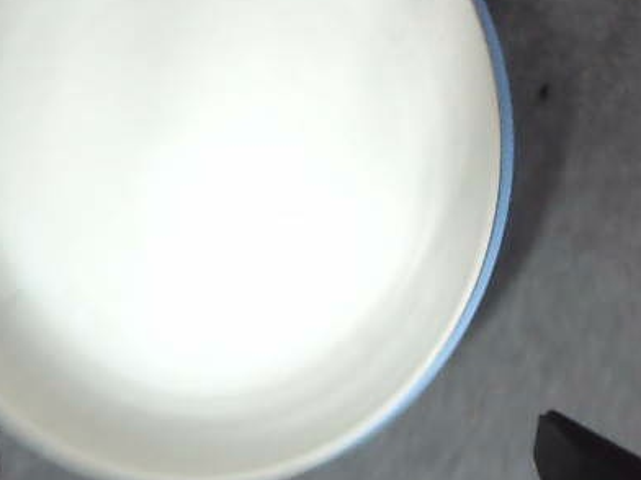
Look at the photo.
Query: I'd like the distance from the camera to point (350, 324). [centimeters] No need to be exact. Format: JSON
Result: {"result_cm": 23}
Query: camera to point (622, 67) distance pls
[centimeters] No need to be exact. Format: JSON
Result: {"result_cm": 21}
Query: Guess how far point (399, 4) is from the lens. [centimeters] No need to be exact. Format: JSON
Result: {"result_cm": 22}
Query: What is the Euclidean distance between the white plate at (188, 165) and point (399, 4)? [centimeters] No need to be exact. Format: JSON
Result: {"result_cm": 9}
